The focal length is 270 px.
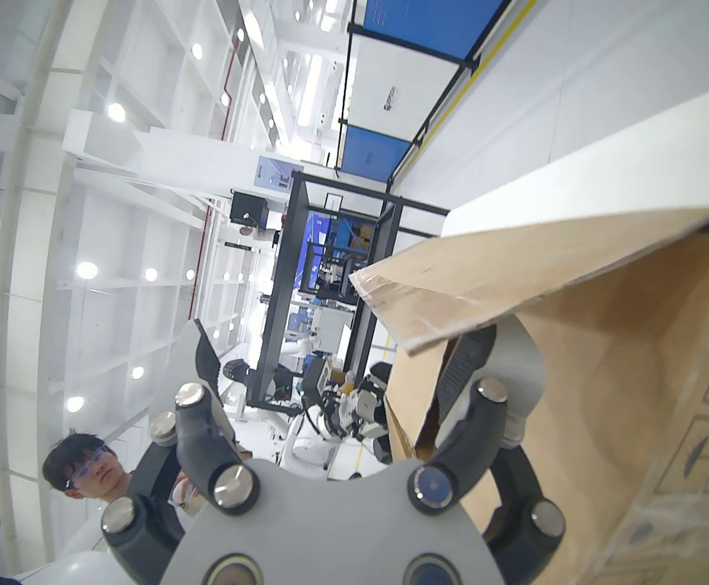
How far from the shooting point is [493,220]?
0.503 meters

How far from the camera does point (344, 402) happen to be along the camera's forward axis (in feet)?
1.584

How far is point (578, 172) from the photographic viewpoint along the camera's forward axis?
327 millimetres

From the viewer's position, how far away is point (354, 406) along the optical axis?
455 mm

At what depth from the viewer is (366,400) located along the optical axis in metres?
0.460

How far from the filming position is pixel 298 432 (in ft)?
1.784

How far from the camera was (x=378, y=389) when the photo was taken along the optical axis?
18.65 inches
